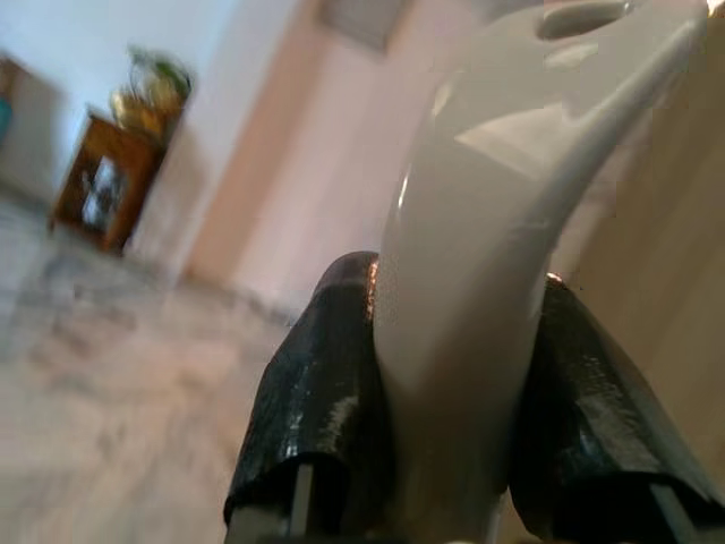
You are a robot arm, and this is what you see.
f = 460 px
measured depth of the point at (502, 374) (centimetres):
5.6
the point at (442, 486) depth (centimetres):
6.3
range to the point at (427, 405) (centimetres):
5.8
